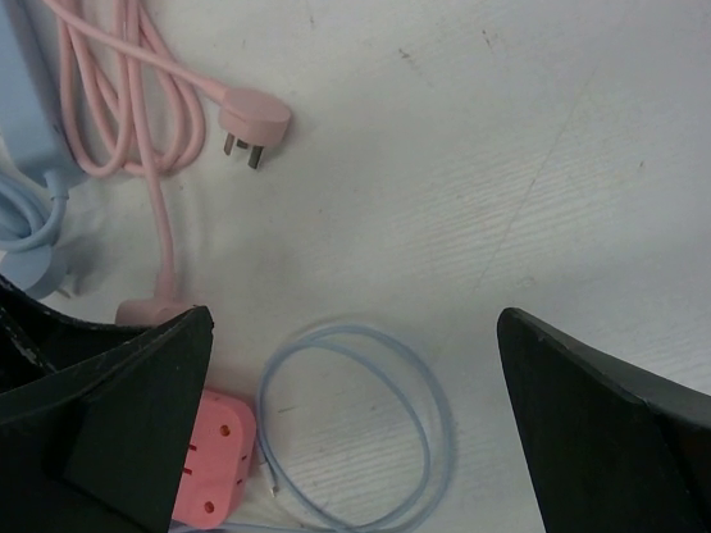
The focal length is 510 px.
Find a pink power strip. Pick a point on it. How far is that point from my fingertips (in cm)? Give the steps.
Where the fingertips would meet: at (354, 321), depth ≈ 14.9 cm
Pink power strip: at (222, 445), depth ≈ 24.8 cm
Ahead = object depth - fingertip depth = 24.8 - 14.9 = 9.9 cm
Right of the fingertips ≈ -6.6 cm
Down from the fingertips ≈ 7.4 cm
Total distance = √(ahead² + right² + down²) = √(9.9² + (-6.6)² + 7.4²) = 14.0 cm
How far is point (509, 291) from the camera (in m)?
0.250
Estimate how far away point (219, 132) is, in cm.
29.6
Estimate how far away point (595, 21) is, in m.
0.238
